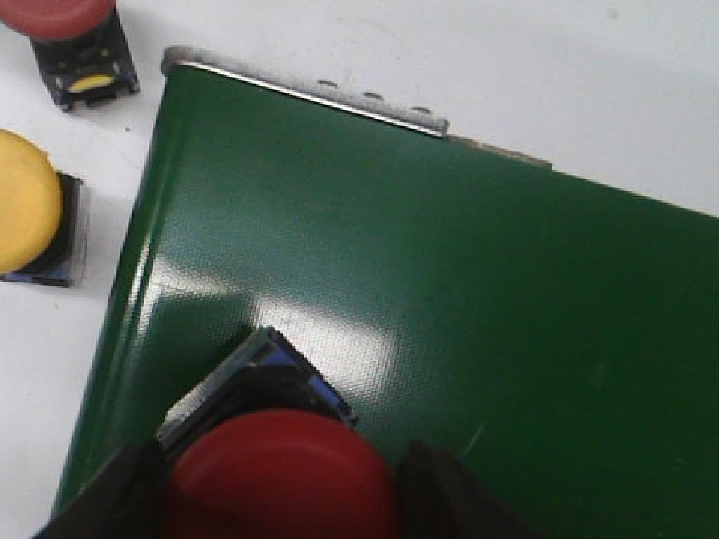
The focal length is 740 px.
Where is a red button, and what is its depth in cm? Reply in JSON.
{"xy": [282, 500], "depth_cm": 11.8}
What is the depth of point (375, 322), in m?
0.206
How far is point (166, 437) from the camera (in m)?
0.149
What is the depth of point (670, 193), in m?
0.286
